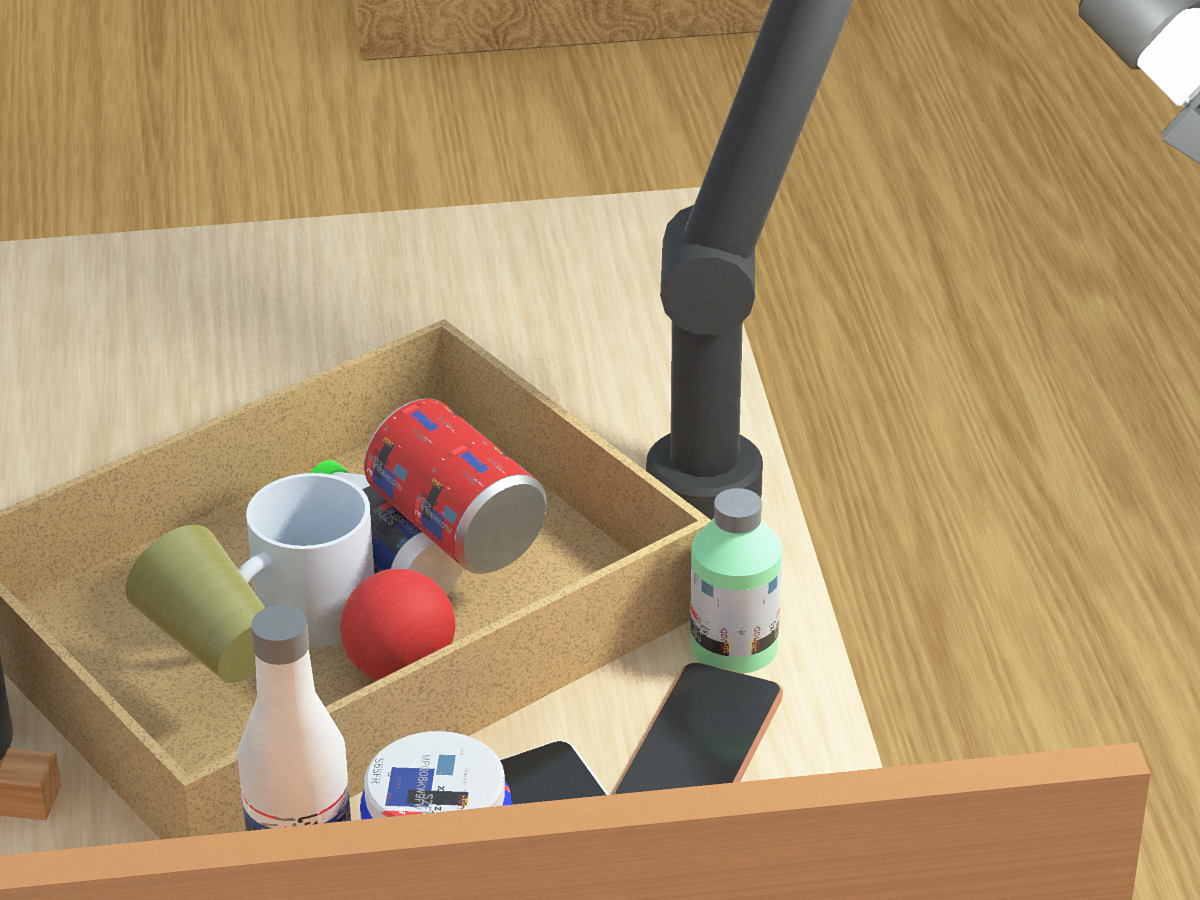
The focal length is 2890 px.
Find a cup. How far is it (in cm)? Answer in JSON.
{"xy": [198, 600], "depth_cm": 178.0}
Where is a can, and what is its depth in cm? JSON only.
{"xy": [455, 485], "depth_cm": 184.6}
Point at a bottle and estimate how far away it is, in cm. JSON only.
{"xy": [289, 734], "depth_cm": 157.9}
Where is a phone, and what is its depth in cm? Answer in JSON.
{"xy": [703, 731], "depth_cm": 181.3}
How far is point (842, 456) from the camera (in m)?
3.075
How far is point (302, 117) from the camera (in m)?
3.656
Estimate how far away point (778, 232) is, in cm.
343.1
